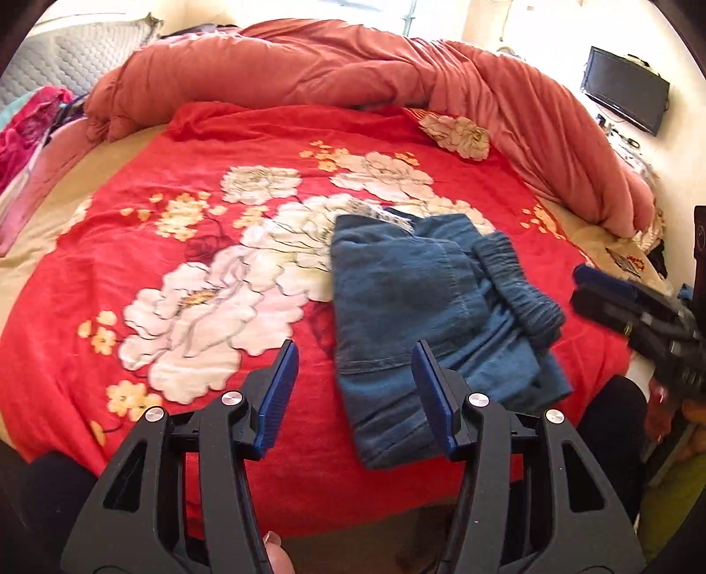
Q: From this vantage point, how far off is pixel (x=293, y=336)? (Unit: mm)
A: It's about 180mm away.
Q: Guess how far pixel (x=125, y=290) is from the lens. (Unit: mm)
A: Estimated at 176mm.
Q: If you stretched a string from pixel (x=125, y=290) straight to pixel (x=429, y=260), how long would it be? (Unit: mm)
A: Straight line: 251mm.
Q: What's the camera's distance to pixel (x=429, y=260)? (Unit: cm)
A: About 17.6cm from the camera.
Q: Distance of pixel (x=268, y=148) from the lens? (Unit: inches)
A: Maybe 16.5in.
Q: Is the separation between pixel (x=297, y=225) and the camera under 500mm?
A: yes
